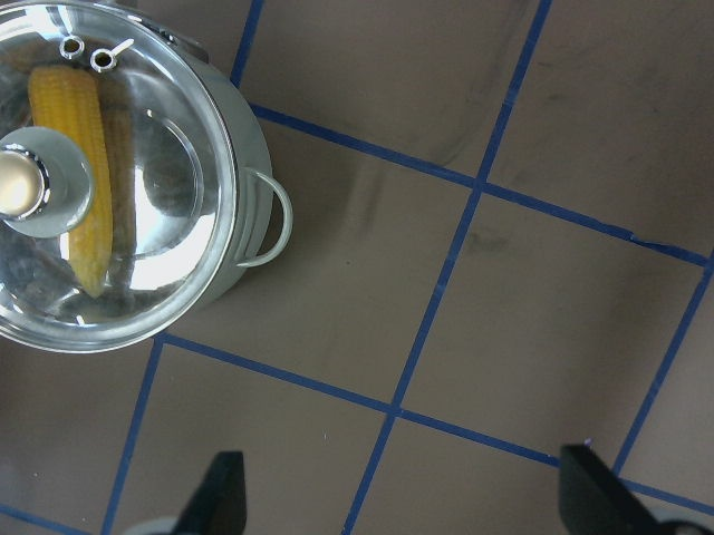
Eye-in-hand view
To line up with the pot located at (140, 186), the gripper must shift left.
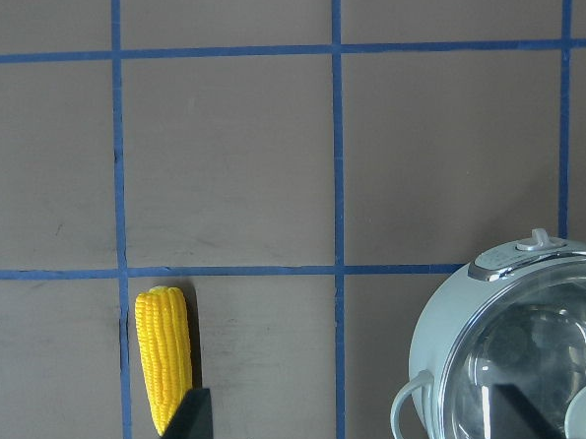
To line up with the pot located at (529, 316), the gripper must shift right.
